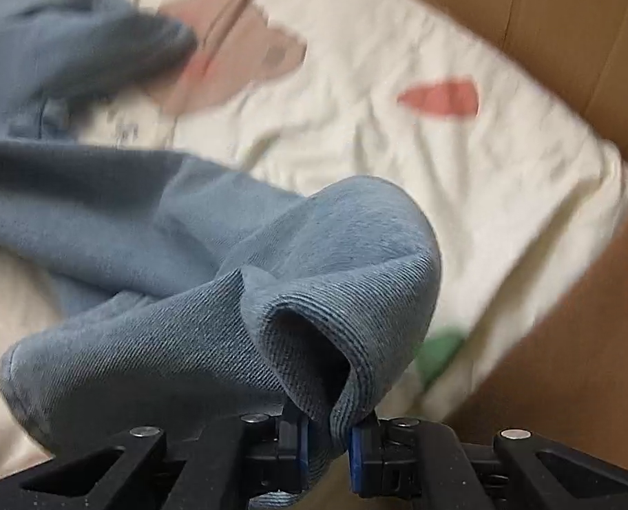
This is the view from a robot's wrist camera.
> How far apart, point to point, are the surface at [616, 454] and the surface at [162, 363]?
18.5 cm
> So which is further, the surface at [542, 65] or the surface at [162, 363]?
The surface at [542, 65]
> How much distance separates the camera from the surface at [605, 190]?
35.7 cm
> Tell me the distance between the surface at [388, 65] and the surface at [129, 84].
23.4 cm
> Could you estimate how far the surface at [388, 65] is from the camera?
44.0 cm
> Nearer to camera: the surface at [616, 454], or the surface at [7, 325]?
The surface at [616, 454]
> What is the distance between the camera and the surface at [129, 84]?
42.5 cm
